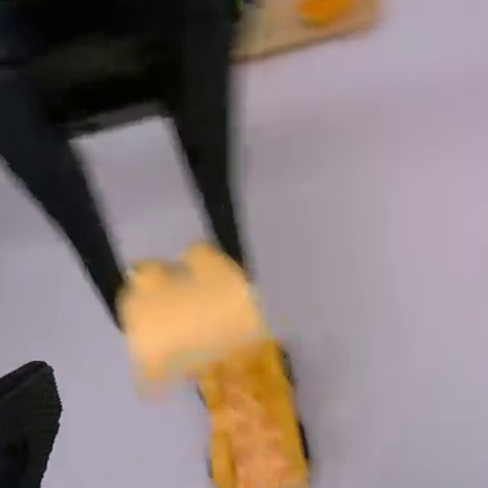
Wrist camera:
the yellow car at (259, 454) left-right relation to gripper: left
the yellow car at (259, 454) depth along approach from the fingertips: 0.116 m
vertical aim offset for the yellow car at (259, 454), gripper frame: 0.175 m down
